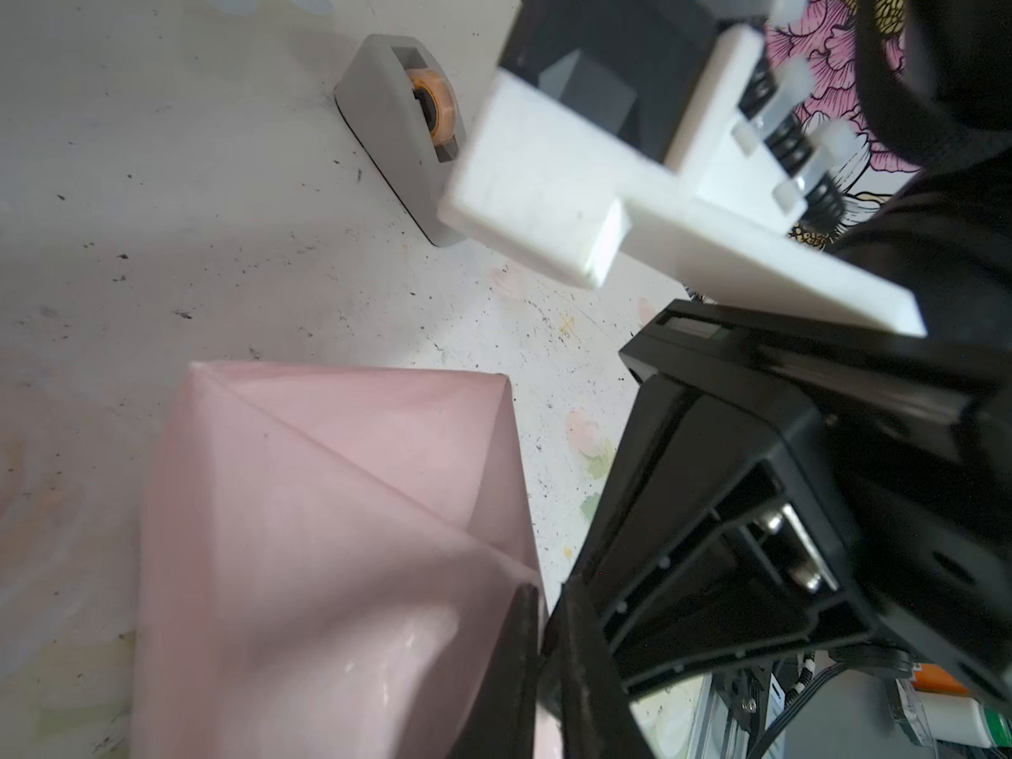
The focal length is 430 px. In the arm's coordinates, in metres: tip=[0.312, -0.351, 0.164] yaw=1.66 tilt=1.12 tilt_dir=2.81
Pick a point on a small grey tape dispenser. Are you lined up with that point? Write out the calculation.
Small grey tape dispenser: pixel (406, 131)
Where the gripper would land if lowered straight down: (332, 614)
Offset right in the image ≈ -0.025 m, ignoring height (the point only appears right of the landing spot because of the viewpoint)
Offset up in the image ≈ 0.250 m
Image right, in the arm's axes = (cos(yaw), sin(yaw)) = (cos(1.66), sin(1.66)) = (-0.089, 0.996)
Image up, in the arm's axes = (-sin(yaw), cos(yaw)) = (-0.996, -0.089)
Move = offset right × image right + offset up × image up = -0.025 × (-0.089, 0.996) + 0.250 × (-0.996, -0.089) = (-0.247, -0.047) m
New position = tip + move = (0.312, -0.351) + (-0.247, -0.047) = (0.065, -0.398) m
Length of the move = √((-0.247)² + (-0.047)²) = 0.251 m
Lined up (within 0.02 m)? 0.251 ≥ 0.02, so no
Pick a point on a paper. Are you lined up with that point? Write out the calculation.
Paper: pixel (328, 526)
Where the gripper would land if lowered straight down: (332, 614)
Offset right in the image ≈ -0.044 m
Offset up in the image ≈ 0.014 m
Image right, in the arm's axes = (cos(yaw), sin(yaw)) = (cos(1.66), sin(1.66)) = (-0.089, 0.996)
Image up, in the arm's axes = (-sin(yaw), cos(yaw)) = (-0.996, -0.089)
Move = offset right × image right + offset up × image up = -0.044 × (-0.089, 0.996) + 0.014 × (-0.996, -0.089) = (-0.010, -0.045) m
New position = tip + move = (0.312, -0.351) + (-0.010, -0.045) = (0.302, -0.396) m
Length of the move = √((-0.010)² + (-0.045)²) = 0.046 m
Lined up (within 0.02 m)? 0.046 ≥ 0.02, so no
